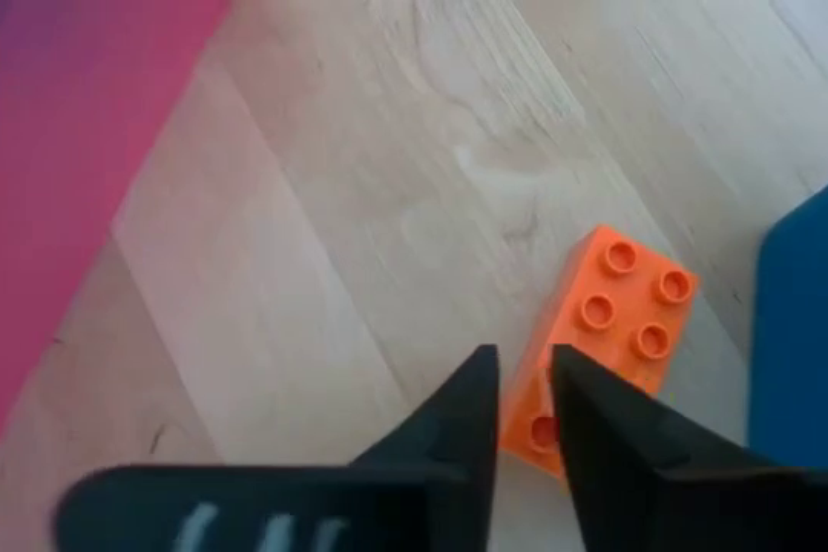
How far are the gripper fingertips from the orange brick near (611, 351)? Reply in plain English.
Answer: About 2.5 cm straight-line.
